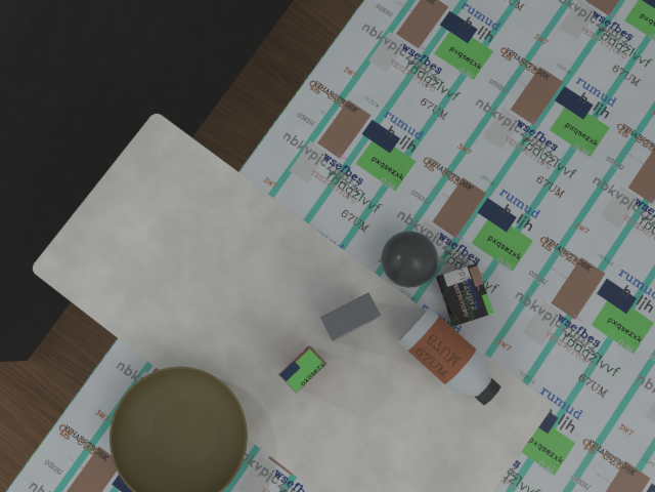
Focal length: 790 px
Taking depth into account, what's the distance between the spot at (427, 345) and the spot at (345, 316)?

12.9 centimetres.

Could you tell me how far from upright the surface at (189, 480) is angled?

57°.

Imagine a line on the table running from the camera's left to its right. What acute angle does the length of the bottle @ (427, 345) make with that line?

42°.

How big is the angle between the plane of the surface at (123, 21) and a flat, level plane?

90°.

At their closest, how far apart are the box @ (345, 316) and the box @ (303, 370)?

2.3 centimetres.

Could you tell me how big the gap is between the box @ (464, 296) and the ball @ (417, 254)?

0.7 centimetres.

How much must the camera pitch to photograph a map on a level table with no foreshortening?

7°.

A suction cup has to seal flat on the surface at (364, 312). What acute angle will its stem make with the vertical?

0°.

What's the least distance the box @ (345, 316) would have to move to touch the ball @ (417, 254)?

3.6 centimetres.

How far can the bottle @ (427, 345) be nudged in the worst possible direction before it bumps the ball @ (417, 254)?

2.7 centimetres.

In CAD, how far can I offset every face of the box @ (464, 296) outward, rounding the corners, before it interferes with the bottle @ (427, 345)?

0.5 centimetres.

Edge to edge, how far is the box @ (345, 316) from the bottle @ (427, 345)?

3.7 centimetres.

